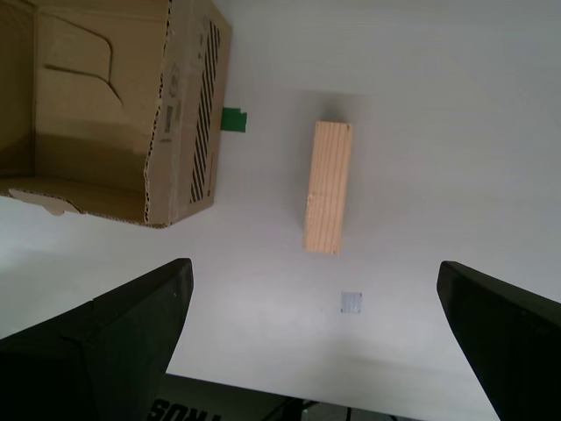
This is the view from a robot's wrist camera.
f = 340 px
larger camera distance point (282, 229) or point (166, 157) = Point (282, 229)
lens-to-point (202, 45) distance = 30 centimetres
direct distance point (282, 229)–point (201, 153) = 13 centimetres
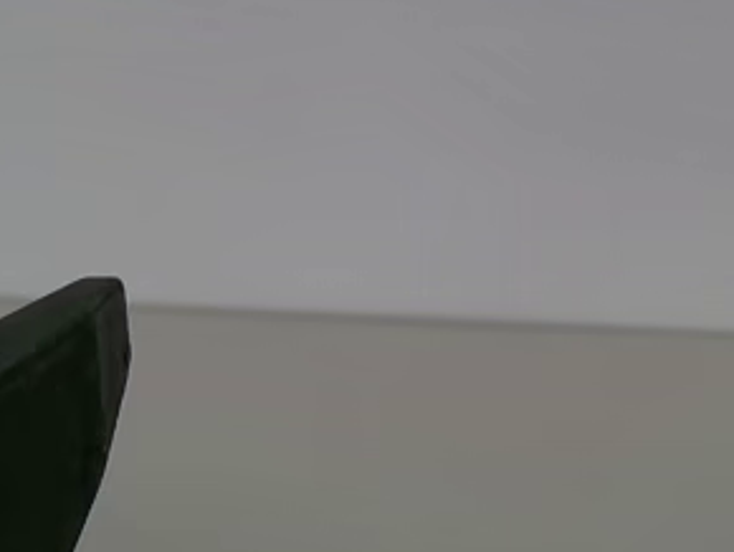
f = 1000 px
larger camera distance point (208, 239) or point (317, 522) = Point (208, 239)
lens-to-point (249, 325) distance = 62 centimetres
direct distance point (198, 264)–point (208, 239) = 2 centimetres
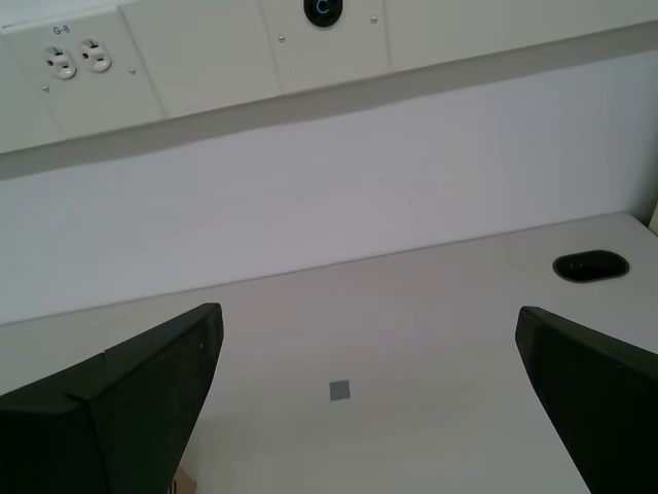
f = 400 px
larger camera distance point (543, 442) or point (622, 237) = Point (622, 237)
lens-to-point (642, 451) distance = 7 centimetres
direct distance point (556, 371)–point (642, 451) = 2 centimetres
